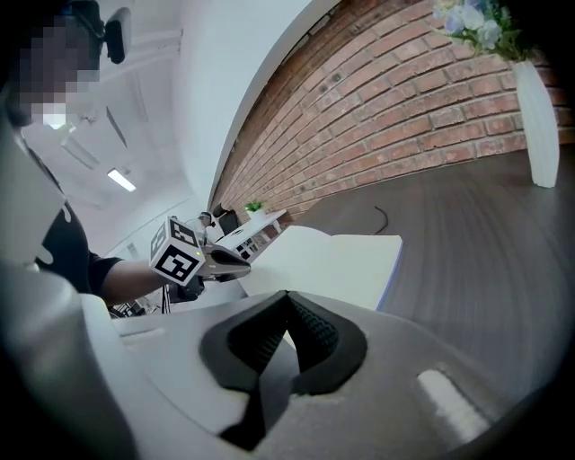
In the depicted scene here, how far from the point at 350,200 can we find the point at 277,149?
1.828 feet

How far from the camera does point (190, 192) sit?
11.898 feet

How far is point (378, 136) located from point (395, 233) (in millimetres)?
404

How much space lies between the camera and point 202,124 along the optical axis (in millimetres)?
956

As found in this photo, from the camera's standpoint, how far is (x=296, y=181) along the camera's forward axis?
2.597 ft

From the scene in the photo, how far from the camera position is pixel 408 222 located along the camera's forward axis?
20.0 centimetres

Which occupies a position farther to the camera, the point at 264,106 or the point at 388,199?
the point at 264,106

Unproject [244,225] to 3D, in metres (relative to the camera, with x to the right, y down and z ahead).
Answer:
(-0.453, -0.018, 1.376)

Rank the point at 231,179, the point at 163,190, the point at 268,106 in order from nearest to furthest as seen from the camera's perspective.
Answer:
1. the point at 268,106
2. the point at 231,179
3. the point at 163,190

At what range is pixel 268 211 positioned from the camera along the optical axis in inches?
48.85

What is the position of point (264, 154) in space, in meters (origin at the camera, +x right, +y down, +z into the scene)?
(-0.162, -0.493, 0.853)

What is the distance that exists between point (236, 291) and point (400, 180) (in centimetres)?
59.9

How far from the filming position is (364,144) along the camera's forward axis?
43.2 centimetres

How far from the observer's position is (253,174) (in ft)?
3.54

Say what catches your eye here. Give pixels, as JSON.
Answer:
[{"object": "notebook", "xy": [328, 265]}]

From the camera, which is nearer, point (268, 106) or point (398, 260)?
point (398, 260)

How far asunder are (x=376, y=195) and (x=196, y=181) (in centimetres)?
302.7

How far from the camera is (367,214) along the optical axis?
313mm
